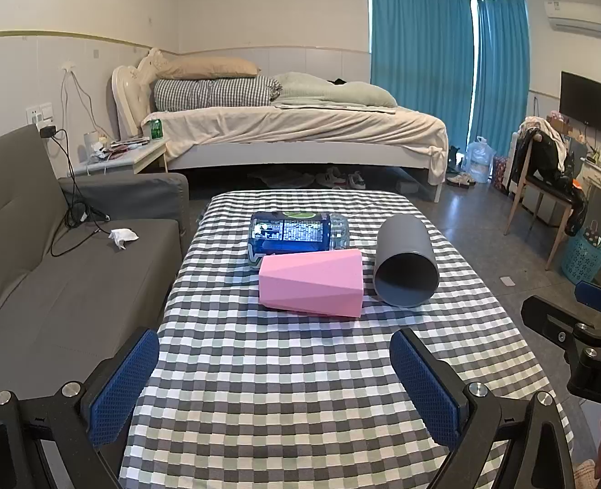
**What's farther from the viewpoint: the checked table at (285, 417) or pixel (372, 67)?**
Pixel (372, 67)

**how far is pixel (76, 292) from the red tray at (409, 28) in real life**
No red tray visible

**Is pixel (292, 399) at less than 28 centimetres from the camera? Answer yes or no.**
Yes

